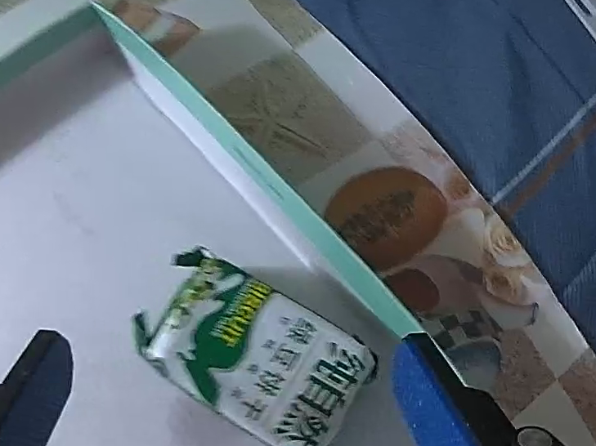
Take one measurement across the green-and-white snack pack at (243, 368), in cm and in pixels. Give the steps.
Actual span ≈ 4.1 cm
Edges: (215, 413), (288, 297)
Span in pixels = √((288 − 215)² + (413 − 297)²) = 137 px
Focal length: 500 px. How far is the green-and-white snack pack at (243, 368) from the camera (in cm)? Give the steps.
Distance = focal length × actual span / span in pixels = 500 × 4.1 / 137 = 15.0 cm
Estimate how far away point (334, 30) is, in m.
0.231
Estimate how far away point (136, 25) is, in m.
0.242
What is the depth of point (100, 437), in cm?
15.9
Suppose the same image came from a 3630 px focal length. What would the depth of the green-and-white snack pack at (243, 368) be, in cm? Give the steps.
Distance = focal length × actual span / span in pixels = 3630 × 4.1 / 137 = 108.6 cm
